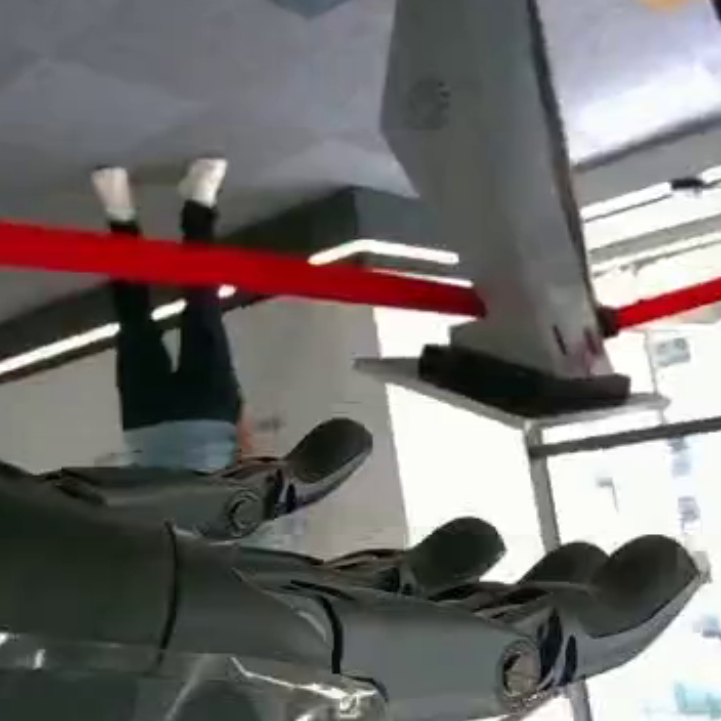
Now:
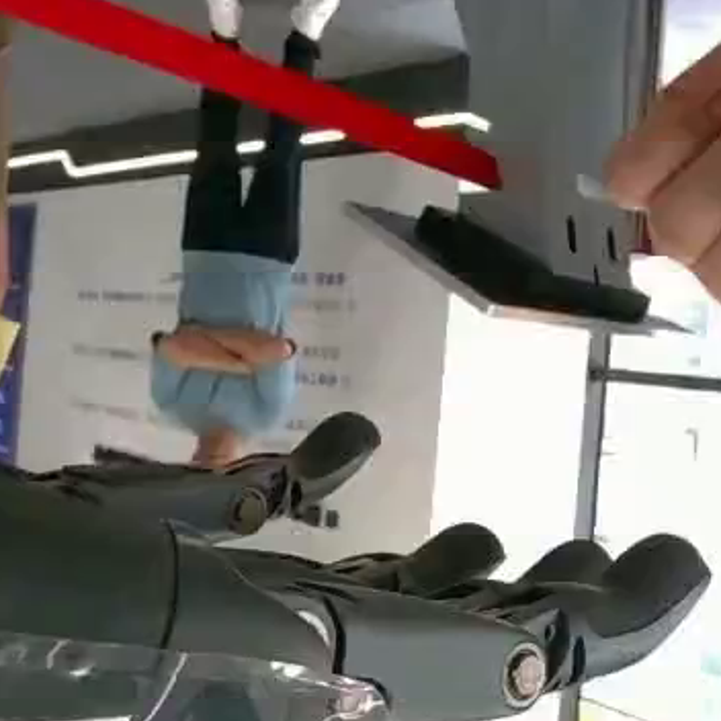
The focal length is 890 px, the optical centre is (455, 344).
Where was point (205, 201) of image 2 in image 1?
[138, 373]
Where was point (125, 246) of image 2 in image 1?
[36, 442]
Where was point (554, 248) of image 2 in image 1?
[553, 357]
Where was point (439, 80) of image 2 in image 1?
[328, 216]
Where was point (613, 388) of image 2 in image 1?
[553, 461]
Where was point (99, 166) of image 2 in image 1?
out of view
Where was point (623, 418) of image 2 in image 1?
[570, 489]
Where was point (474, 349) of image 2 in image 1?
[421, 459]
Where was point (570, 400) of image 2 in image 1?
[517, 485]
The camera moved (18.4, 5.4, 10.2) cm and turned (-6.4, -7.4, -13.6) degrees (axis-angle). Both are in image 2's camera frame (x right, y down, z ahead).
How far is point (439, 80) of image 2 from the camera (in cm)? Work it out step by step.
Match in image 1: (328, 216)
Lens distortion: small
With the camera's turn undone = (328, 216) rotated by (6.4, 7.4, 13.6) degrees = (487, 101)
Parallax in x = 487 - 439 = 48 px
Pixels from centre = 487 - 455 = 32 px
Depth = (focal length * move right - pixels from centre * move ahead) / parallax = (890 * 18.4 - 32 * 10.2) / 48 = (16376 - 326.4) / 48 = 16049.6 / 48 = 334.4 cm
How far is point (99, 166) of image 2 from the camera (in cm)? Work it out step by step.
Match in image 1: out of view, so can't triangulate
Depth by eye ≈ 483.1 cm
